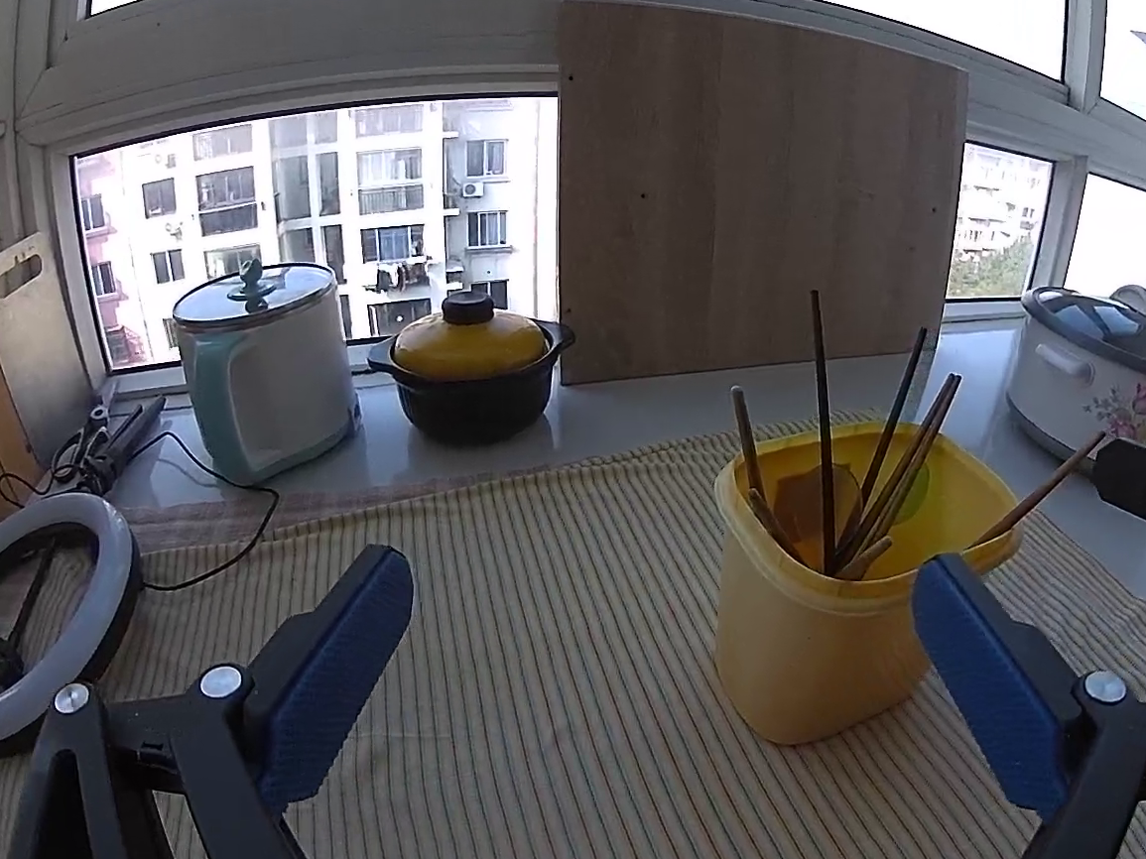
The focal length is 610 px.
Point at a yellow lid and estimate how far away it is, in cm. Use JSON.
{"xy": [467, 339], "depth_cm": 52.1}
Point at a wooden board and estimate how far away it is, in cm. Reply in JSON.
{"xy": [738, 165], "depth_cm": 63.1}
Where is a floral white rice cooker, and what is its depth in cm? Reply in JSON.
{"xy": [1112, 366], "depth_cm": 46.9}
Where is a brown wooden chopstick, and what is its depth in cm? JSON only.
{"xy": [1013, 518], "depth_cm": 24.1}
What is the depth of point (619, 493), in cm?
48.5
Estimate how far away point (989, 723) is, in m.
0.073
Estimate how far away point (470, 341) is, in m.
0.522
